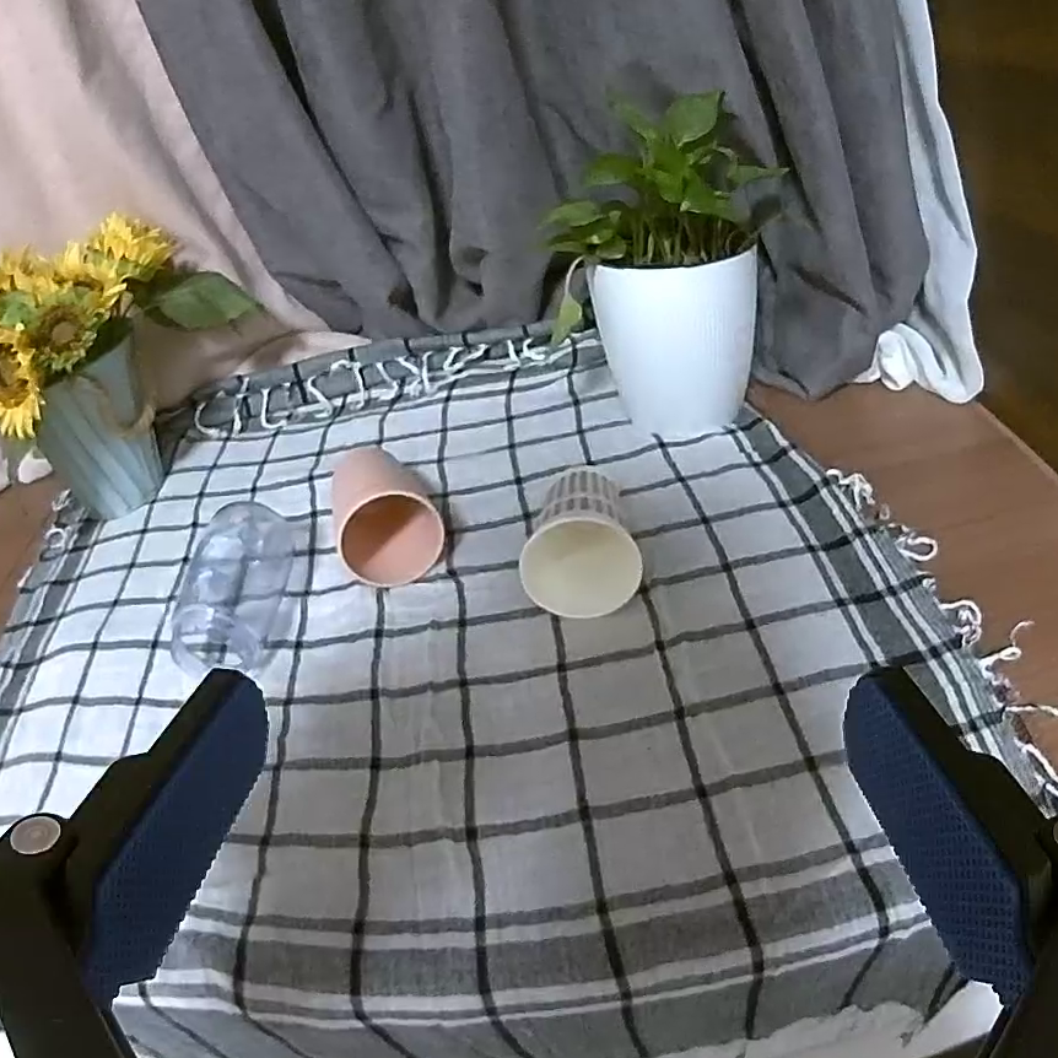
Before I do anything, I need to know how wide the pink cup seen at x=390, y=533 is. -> 7.3 centimetres.
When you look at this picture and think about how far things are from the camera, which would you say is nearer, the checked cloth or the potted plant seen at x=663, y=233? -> The checked cloth.
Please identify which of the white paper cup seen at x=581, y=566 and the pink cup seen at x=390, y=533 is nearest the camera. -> The white paper cup.
